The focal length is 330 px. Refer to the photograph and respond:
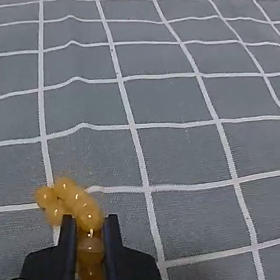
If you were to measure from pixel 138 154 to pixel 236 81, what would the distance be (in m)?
0.087

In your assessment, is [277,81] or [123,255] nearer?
[123,255]

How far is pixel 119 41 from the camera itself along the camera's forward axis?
0.221 meters

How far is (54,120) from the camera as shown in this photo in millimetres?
175

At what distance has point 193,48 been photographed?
0.223 metres

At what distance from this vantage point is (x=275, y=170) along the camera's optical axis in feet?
0.561

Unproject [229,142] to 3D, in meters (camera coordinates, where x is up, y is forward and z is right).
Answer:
(-0.001, 0.179, 0.050)

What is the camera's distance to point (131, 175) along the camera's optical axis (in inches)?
6.36

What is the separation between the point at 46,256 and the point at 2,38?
0.584 feet

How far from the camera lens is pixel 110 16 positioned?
24.3cm

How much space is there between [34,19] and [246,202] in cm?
19.4

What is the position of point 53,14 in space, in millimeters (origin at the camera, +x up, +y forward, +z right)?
(98, 237, -65)

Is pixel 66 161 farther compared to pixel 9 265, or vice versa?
pixel 66 161

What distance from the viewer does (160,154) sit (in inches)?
6.68

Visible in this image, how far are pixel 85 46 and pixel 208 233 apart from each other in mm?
141

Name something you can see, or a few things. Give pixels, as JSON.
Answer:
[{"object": "yellow bead bracelet", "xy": [71, 201]}]

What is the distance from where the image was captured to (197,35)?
23.4 centimetres

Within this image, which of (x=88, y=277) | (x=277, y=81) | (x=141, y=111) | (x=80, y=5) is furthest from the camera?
(x=80, y=5)
